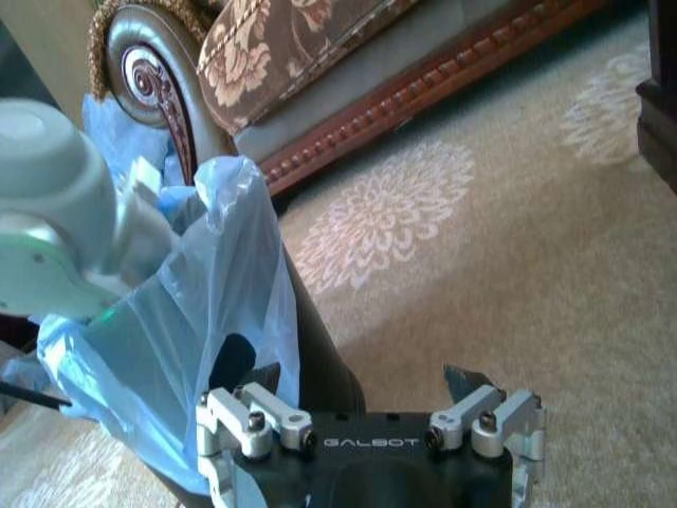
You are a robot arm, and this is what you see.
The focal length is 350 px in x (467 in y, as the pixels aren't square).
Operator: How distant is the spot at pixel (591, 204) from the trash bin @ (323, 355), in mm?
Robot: 394 millimeters
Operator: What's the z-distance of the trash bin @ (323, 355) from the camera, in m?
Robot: 0.395 meters
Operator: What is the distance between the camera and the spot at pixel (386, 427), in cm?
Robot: 13.4 centimeters
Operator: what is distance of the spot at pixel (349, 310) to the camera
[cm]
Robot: 60.5 centimeters
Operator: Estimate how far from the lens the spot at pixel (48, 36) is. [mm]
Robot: 1948 millimeters
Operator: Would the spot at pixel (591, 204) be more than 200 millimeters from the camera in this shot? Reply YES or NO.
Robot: YES
